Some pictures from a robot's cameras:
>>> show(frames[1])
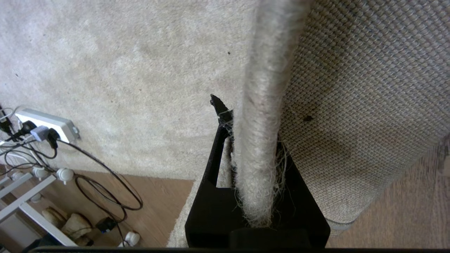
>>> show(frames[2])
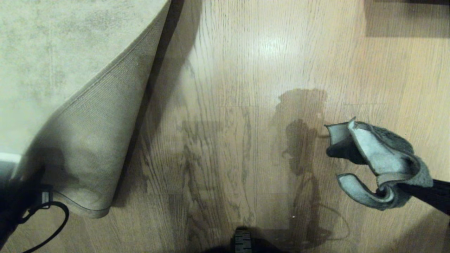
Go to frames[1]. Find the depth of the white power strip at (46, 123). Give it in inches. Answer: 21.7 in
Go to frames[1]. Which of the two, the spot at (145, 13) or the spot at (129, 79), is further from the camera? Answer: The spot at (129, 79)
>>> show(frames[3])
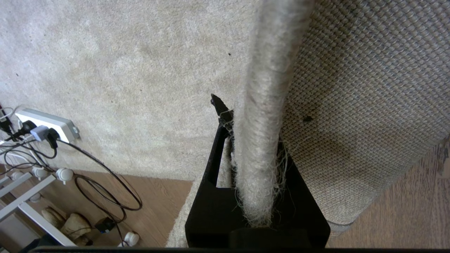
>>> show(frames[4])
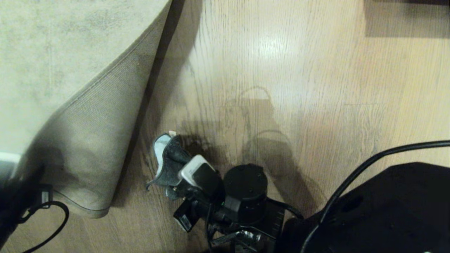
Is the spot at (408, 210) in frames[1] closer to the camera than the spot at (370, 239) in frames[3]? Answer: Yep
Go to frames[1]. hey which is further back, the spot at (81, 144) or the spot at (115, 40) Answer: The spot at (81, 144)
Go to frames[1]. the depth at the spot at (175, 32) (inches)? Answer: 11.7 in
